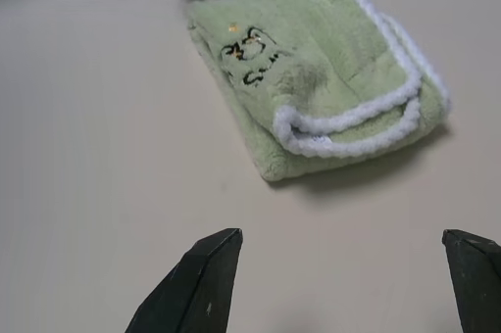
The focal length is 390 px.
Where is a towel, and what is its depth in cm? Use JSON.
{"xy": [326, 82], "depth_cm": 23.5}
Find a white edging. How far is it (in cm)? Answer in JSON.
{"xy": [289, 118], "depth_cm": 20.0}
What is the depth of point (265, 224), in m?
0.208
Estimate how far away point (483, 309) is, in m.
0.095
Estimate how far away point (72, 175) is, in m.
0.214
